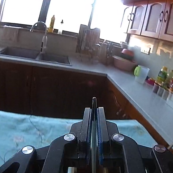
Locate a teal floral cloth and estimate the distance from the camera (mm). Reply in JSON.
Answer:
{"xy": [11, 137], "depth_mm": 423}

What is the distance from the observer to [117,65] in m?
1.675

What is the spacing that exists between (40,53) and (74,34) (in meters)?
0.552

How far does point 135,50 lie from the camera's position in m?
1.787

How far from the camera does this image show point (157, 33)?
1006 millimetres

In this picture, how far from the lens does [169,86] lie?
41.46 inches

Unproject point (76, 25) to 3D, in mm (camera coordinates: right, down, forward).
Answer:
(-140, -836, 1741)

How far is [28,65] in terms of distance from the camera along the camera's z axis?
1129 mm

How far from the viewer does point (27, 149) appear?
0.067 metres

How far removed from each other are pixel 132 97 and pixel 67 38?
1.123 m

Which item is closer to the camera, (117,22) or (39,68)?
(39,68)

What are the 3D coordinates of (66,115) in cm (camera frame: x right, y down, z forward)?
(-21.6, 31.8, 143.1)

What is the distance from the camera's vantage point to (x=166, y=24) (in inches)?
35.12

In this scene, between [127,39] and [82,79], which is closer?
[82,79]

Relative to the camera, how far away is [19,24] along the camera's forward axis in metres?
1.535

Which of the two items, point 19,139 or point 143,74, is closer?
point 19,139

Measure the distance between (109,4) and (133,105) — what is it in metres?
1.585

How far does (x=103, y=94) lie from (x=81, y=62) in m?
0.458
